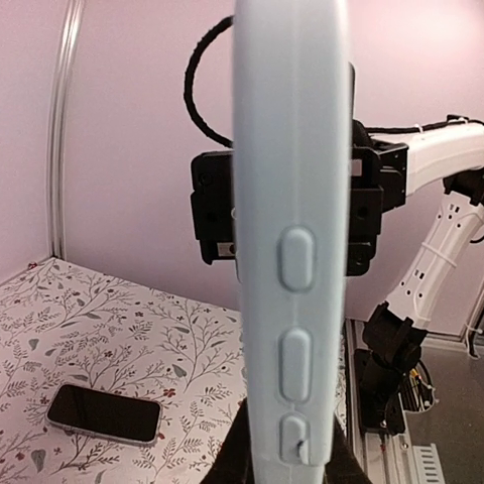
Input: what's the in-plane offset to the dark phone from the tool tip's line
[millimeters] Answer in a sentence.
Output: Go 212 millimeters left and 275 millimeters down.
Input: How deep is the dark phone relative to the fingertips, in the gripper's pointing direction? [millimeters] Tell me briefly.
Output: 164 millimeters from the fingertips.
